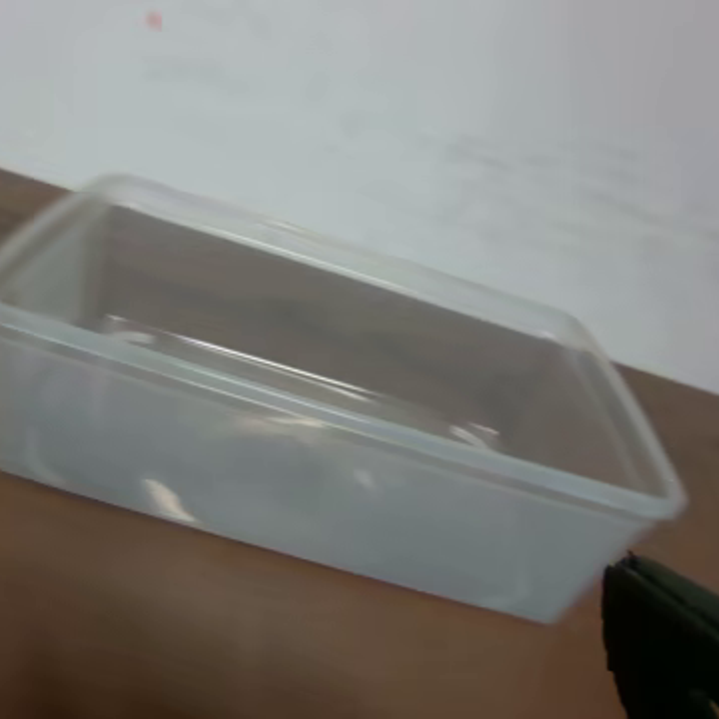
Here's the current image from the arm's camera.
The depth of the container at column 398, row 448 is 0.264 meters.
